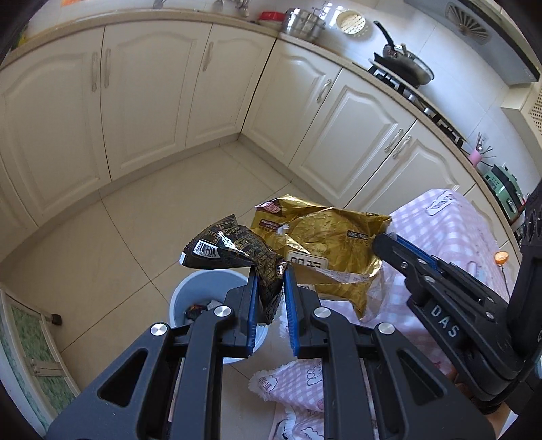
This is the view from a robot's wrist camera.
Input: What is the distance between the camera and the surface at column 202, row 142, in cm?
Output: 106.6
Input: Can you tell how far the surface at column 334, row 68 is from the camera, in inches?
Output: 29.3
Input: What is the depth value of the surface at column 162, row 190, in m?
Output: 0.891
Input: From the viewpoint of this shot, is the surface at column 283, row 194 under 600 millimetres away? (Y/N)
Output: N
